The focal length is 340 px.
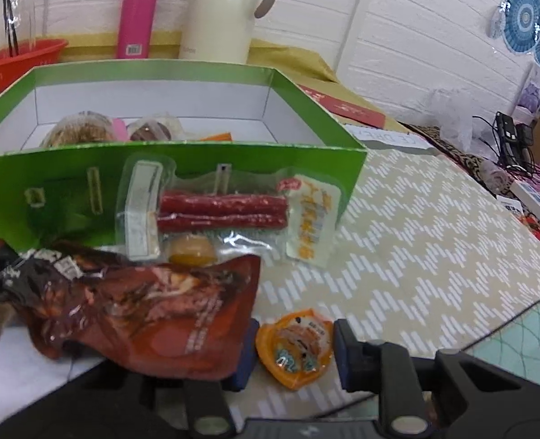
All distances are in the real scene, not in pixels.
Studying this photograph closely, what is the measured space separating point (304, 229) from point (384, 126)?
38.2 centimetres

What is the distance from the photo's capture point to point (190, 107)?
361 mm

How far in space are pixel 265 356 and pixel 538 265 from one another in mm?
328

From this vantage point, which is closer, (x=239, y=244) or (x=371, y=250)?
(x=239, y=244)

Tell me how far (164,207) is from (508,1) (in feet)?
4.023

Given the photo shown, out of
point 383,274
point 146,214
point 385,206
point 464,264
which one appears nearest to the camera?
point 146,214

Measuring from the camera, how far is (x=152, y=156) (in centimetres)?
16.7

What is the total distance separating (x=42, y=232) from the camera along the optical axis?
0.171 metres

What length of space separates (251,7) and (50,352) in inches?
23.31

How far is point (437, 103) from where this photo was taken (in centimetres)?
91.0

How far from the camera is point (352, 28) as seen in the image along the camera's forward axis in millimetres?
698

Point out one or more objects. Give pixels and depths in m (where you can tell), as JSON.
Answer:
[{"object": "white packet", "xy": [16, 370]}, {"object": "small orange snack packet", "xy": [295, 346], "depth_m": 0.141}, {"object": "red basket", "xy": [16, 62]}, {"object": "pink bottle", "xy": [136, 12], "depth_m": 0.479}, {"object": "sausage pack", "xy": [224, 212], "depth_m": 0.189}, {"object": "green box", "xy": [7, 197]}]

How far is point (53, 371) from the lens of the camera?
0.376 feet

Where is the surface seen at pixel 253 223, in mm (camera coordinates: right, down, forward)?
(-10, 2, 198)

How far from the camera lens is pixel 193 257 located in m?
0.179

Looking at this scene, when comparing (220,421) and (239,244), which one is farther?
(239,244)

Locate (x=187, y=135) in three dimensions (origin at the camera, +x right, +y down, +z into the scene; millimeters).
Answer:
(-86, -87, 335)

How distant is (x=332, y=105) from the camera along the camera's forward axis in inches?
21.00
